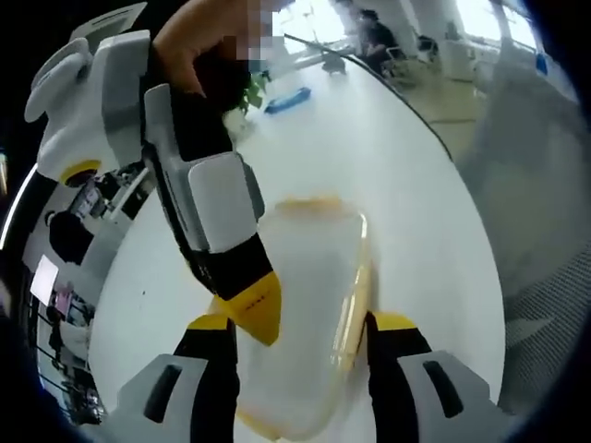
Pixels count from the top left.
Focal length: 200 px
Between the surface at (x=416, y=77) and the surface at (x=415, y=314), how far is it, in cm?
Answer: approx. 419.5 cm
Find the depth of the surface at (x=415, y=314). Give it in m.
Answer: approx. 0.139 m
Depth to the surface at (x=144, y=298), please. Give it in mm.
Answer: approx. 331 mm
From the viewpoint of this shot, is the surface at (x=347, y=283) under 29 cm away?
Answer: yes
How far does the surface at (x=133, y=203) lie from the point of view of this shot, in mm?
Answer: approx. 2231 mm
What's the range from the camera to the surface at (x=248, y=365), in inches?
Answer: approx. 6.7 in
